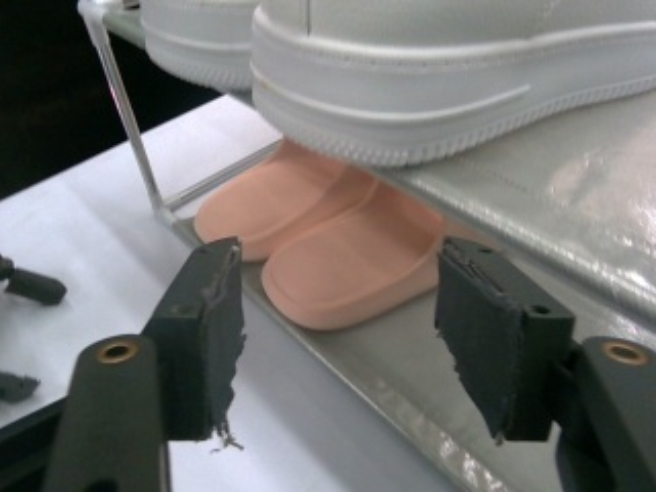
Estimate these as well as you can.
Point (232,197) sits 38 centimetres from the camera.
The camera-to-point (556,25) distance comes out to 16 centimetres.
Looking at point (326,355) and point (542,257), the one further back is point (326,355).
